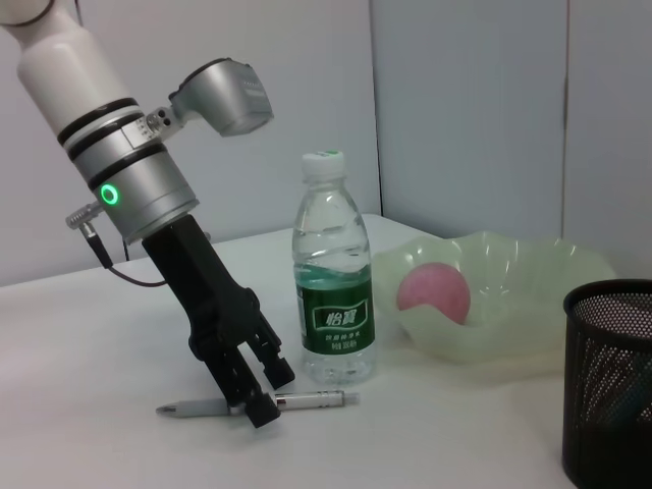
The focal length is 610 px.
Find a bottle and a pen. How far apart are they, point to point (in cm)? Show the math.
Bottle: pixel (333, 280), depth ≈ 45.6 cm
Pen: pixel (317, 400), depth ≈ 45.4 cm
Offset in the image plane ≈ 8.9 cm
Depth offset = 45.6 - 45.4 = 0.2 cm
Total distance = √(offset in the image plane² + depth offset²) = √(8.9² + 0.2²) = 8.9 cm
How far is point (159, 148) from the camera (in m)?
0.400
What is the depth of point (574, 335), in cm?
32.6
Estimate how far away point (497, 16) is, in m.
0.686
